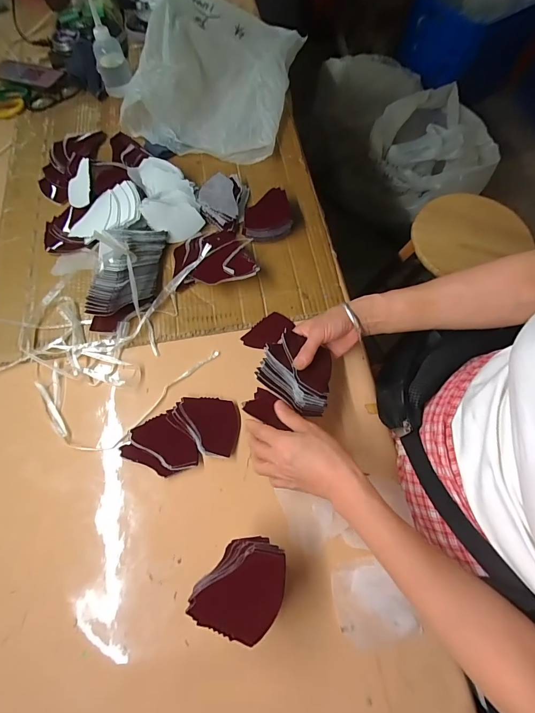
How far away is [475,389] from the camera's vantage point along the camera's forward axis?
14.69 inches

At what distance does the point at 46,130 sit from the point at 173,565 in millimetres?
864

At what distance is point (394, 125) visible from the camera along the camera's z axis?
1.426 meters

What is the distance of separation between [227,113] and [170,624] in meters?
0.885

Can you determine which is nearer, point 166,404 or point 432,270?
point 166,404

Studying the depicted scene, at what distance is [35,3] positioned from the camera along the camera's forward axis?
88.2cm

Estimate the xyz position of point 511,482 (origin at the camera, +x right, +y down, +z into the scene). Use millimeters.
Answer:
(199, 103, 302)

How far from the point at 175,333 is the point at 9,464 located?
0.303 meters

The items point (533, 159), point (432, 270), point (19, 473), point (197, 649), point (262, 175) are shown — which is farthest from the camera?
point (533, 159)

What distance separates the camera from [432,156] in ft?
4.445

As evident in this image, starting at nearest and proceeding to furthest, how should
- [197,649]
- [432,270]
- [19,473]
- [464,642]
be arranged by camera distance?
[464,642]
[197,649]
[19,473]
[432,270]

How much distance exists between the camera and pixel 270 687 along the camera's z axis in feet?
1.350

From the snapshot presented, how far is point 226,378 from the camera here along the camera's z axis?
52.4 centimetres

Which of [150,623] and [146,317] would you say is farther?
[146,317]

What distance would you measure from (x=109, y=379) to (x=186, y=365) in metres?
0.117

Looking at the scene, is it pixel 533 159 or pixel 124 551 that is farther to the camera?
pixel 533 159

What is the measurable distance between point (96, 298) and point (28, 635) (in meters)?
0.442

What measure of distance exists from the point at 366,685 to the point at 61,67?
4.269 ft

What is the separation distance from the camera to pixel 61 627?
16.77 inches

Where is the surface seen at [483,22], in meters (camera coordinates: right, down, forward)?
(0.960, -1.497, 1.492)

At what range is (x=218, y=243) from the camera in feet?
1.906

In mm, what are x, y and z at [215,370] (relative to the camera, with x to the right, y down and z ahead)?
(-82, 19, 526)

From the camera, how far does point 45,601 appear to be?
43.2 centimetres
